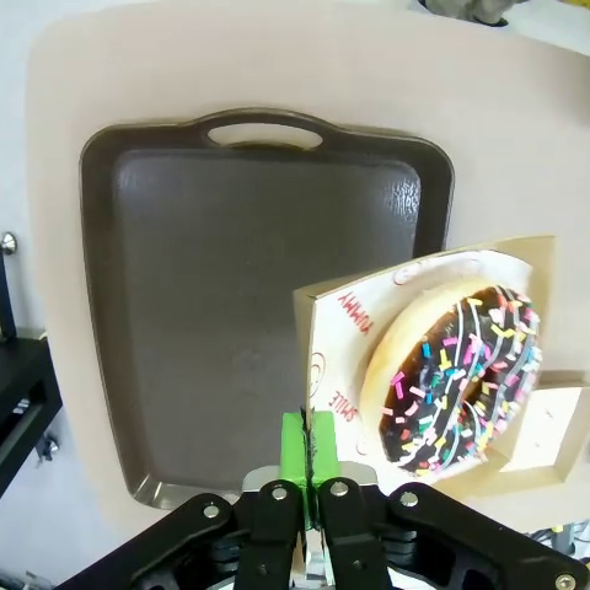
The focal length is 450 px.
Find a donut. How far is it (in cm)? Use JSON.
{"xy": [450, 375], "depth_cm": 15.0}
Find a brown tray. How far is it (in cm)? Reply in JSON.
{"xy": [204, 232], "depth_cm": 35.1}
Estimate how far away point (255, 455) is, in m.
0.439
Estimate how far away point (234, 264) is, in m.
0.362
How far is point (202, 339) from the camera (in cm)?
38.7
